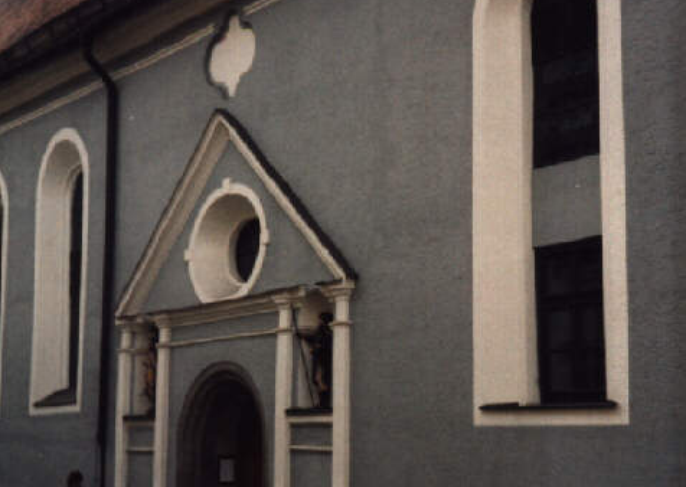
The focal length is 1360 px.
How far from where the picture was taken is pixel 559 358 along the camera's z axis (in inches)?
504

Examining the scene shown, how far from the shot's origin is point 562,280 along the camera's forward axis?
42.3 feet

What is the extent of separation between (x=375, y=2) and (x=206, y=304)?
14.1 ft

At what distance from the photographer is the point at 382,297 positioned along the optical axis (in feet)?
46.6

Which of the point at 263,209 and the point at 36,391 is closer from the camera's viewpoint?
the point at 263,209

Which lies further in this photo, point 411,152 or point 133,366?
point 133,366

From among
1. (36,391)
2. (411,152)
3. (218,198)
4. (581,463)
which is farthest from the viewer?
(36,391)

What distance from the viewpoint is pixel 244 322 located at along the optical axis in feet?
52.9

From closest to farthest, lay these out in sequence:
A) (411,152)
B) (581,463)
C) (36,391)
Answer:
(581,463), (411,152), (36,391)

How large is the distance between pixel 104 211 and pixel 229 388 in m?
3.99

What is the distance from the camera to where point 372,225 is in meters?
14.5

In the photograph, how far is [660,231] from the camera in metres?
11.5

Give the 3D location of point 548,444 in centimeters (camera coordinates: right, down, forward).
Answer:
(185, 181, 1221)

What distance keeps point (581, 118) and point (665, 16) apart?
161 centimetres

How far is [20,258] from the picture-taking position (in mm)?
21882

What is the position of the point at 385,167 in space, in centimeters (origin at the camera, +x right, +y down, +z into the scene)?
(45, -80, 1442)

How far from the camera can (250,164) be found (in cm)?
1634

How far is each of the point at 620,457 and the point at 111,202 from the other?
987cm

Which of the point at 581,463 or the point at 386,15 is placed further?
the point at 386,15

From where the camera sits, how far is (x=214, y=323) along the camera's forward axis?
1671 centimetres

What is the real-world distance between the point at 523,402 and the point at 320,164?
3.97m

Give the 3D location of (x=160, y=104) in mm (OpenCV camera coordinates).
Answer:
(-2461, -1876, 18455)

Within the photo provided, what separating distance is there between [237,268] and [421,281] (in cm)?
401
